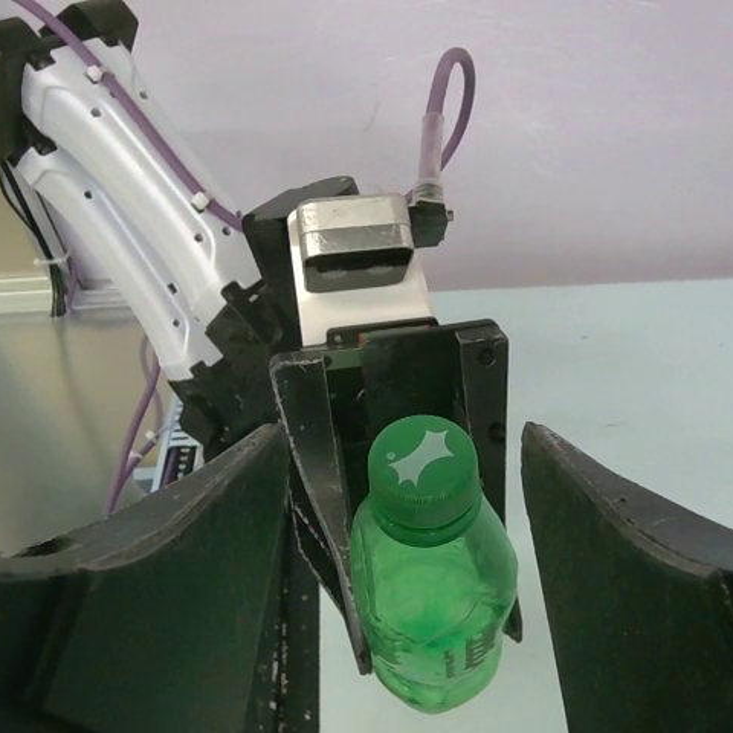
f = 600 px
Prompt: Which is closest to the pincers, the green cap @ column 425, row 484 or the green bottle @ column 435, row 568?
Response: The green cap.

